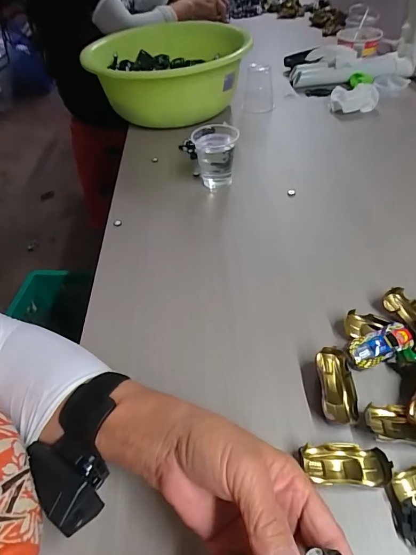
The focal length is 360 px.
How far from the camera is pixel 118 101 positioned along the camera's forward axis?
63.9 cm

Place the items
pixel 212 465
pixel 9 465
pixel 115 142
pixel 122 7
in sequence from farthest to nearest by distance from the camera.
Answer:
pixel 115 142, pixel 122 7, pixel 9 465, pixel 212 465

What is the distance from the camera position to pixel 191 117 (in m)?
0.659

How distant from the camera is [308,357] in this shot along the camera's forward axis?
13.36 inches

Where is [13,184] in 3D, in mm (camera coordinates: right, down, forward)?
(-1049, -502, 1934)

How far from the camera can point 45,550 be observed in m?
0.260

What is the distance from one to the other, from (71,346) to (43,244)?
141.9cm

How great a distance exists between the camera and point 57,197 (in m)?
1.844

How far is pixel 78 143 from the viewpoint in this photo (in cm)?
140.9

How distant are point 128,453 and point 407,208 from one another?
1.734ft

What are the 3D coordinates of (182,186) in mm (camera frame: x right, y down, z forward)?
(-40, -142, 560)

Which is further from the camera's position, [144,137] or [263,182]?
[144,137]

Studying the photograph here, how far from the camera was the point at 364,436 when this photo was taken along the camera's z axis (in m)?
0.284

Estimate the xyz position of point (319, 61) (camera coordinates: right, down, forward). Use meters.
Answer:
(0.229, -0.444, 0.736)

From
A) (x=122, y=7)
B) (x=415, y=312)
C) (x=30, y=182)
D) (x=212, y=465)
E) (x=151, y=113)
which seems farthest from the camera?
(x=30, y=182)

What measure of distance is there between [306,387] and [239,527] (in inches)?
5.38

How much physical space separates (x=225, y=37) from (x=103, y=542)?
78.0cm

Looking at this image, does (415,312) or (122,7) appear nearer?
(415,312)

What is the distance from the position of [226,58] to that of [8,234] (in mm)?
1440

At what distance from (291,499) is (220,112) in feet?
2.073

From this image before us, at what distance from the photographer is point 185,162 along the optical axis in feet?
1.998

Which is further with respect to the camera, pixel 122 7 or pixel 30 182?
pixel 30 182

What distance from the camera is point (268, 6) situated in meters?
1.106
